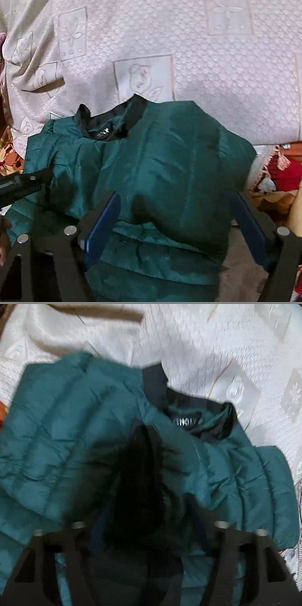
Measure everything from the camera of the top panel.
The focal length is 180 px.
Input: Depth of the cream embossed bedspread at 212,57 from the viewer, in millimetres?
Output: Depth: 262 millimetres.
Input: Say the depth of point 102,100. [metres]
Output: 0.356 metres or so.
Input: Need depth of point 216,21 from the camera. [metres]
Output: It's 0.240 metres away.
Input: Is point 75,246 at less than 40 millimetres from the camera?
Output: Nope
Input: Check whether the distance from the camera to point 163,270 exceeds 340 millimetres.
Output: Nope
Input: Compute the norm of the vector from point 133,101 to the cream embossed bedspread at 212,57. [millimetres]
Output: Around 162 millimetres.
